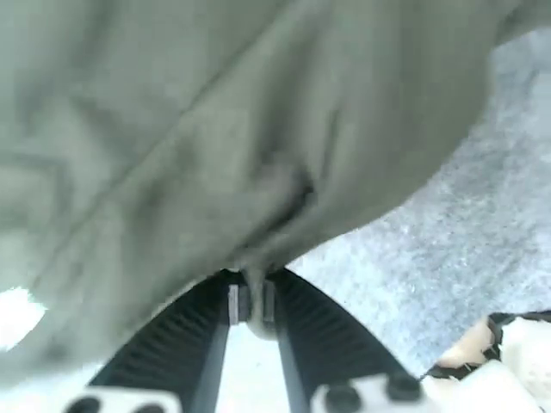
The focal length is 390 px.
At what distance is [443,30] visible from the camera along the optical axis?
12.3cm

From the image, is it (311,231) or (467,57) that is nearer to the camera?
(467,57)

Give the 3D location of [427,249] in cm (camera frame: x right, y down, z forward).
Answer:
(6.7, 1.9, 16.9)

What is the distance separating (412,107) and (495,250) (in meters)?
0.084

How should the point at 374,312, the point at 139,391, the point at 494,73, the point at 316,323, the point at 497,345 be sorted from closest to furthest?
1. the point at 139,391
2. the point at 316,323
3. the point at 494,73
4. the point at 374,312
5. the point at 497,345

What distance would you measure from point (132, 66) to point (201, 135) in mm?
31

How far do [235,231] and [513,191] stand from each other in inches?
4.49

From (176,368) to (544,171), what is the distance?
0.509 ft

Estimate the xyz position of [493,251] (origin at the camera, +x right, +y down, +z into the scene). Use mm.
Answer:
(99, 20, 175)

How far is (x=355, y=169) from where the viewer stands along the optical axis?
5.57 inches

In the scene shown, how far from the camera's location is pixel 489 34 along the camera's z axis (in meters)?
0.125

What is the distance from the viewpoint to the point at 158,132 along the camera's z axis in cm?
13.5

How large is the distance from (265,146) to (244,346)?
9.9cm

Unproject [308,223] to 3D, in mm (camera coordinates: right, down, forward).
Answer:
(13, 6, 150)

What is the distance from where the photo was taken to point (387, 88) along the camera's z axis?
0.426ft

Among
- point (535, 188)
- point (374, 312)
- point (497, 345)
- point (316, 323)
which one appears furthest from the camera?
point (497, 345)

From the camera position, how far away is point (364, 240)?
161mm

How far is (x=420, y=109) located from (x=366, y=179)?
0.030 meters

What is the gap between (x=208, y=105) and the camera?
0.130m

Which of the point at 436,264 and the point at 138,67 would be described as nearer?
the point at 138,67

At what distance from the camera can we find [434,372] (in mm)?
213

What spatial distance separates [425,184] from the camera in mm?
152

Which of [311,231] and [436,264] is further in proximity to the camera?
[436,264]
